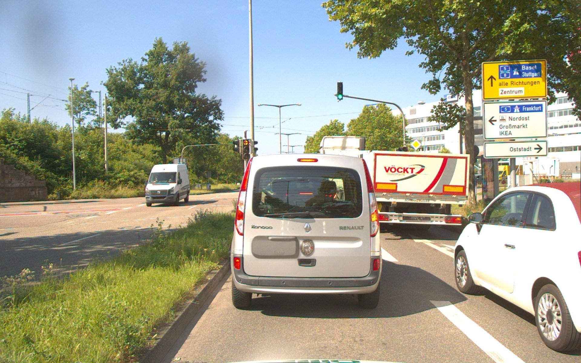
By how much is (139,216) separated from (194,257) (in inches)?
659

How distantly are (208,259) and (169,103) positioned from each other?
218 feet

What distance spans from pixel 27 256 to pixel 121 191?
3763 cm

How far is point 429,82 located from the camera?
19.6m

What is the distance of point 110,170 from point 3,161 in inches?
478

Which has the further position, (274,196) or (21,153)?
(21,153)

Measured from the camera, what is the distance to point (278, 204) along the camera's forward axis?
7.01 meters

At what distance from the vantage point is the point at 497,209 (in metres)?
6.20

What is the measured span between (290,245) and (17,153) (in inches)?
1758

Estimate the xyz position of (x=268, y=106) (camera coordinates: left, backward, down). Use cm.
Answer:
(326, -5982, -848)

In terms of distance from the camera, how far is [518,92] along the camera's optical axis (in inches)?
607

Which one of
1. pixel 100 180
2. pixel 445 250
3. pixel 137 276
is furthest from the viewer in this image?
pixel 100 180

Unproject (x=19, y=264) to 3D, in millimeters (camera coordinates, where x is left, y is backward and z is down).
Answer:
(5443, -9634, 1618)

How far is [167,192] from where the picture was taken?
30.9 m

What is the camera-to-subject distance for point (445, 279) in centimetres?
755

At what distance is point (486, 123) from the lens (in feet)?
51.0

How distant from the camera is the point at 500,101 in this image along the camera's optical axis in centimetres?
1549

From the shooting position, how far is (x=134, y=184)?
48832 mm

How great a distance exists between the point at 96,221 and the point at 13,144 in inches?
1086

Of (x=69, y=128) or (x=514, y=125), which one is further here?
(x=69, y=128)

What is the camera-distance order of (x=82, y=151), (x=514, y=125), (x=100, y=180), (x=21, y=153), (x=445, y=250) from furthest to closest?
(x=82, y=151) > (x=100, y=180) > (x=21, y=153) > (x=514, y=125) > (x=445, y=250)

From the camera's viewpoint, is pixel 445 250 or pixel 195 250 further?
pixel 445 250

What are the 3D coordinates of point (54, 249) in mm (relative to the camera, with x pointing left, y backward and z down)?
(5949, -12067, 1660)
